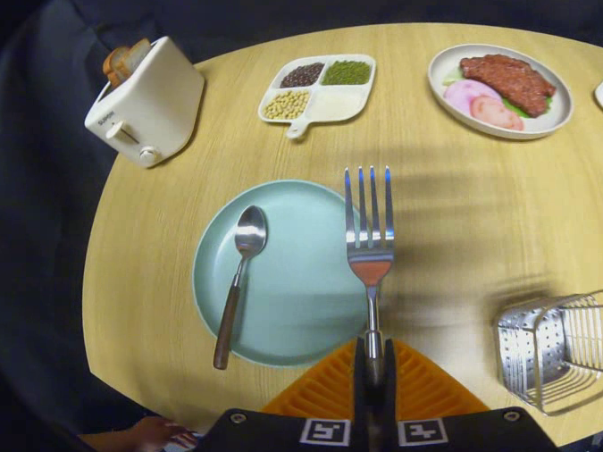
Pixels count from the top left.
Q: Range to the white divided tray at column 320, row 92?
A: 0.377 metres
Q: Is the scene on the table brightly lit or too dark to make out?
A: Brightly lit
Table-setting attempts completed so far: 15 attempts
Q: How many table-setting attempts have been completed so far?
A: 15 attempts
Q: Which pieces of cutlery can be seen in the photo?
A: A fork and a spoon
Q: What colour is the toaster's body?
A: The toaster's body is white or cream.
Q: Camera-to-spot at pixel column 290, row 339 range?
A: 0.275 metres
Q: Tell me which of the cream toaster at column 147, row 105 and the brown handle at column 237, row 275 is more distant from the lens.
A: the cream toaster
